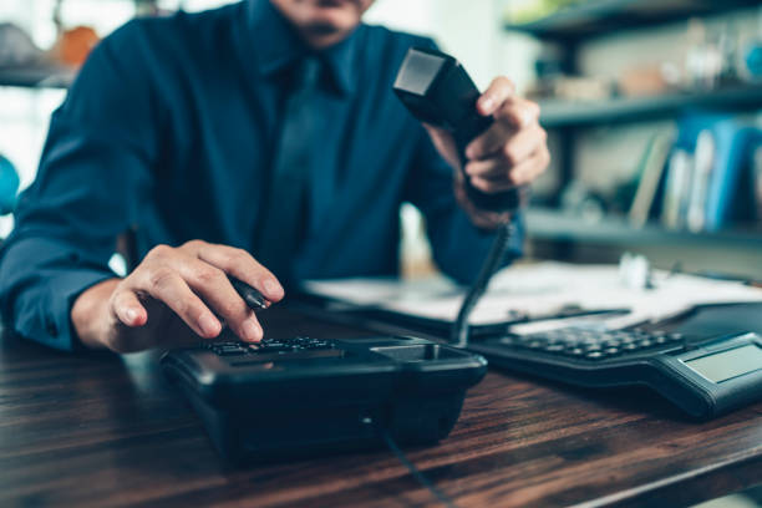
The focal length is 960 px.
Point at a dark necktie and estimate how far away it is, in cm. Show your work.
Pixel: (290, 177)
Edge pixels: (275, 274), (308, 57)
Size in pixels = sqrt((308 - 275)^2 + (274 - 57)^2) = 219 px
True size: about 27.8 cm
Depth = focal length * true size / size in pixels = 960 * 27.8 / 219 = 121.9 cm
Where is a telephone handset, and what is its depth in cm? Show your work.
Pixel: (448, 110)
Edge pixels: (412, 47), (506, 209)
Size in pixels = sqrt((506 - 412)^2 + (209 - 47)^2) = 187 px
True size: about 17.1 cm
Depth = focal length * true size / size in pixels = 960 * 17.1 / 187 = 87.8 cm
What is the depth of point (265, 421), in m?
0.651
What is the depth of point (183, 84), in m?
1.220
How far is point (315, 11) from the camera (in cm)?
115.7
